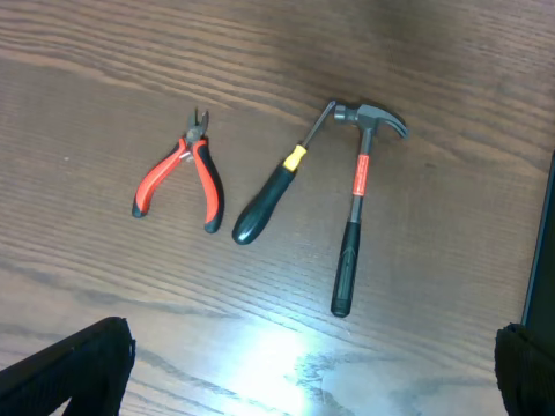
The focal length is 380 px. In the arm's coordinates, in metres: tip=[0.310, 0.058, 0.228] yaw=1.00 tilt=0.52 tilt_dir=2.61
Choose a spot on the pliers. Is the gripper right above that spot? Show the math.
Pliers: at (191, 146)
Going straight down, the gripper lands at: (320, 263)
Gap right in the image ≈ -0.117 m
Gap up in the image ≈ 0.103 m
Image right, in the arm's axes = (cos(yaw), sin(yaw)) = (cos(1.00), sin(1.00)) = (0.540, 0.841)
Image up, in the arm's axes = (-sin(yaw), cos(yaw)) = (-0.841, 0.540)
Move = gap right × image right + gap up × image up = -0.117 × (0.540, 0.841) + 0.103 × (-0.841, 0.540) = (-0.150, -0.043) m
New position = tip + move = (0.310, 0.058) + (-0.150, -0.043) = (0.160, 0.015) m
Length of the move = √((-0.150)² + (-0.043)²) = 0.156 m
Lined up (within 0.02 m)? 0.156 ≥ 0.02, so no
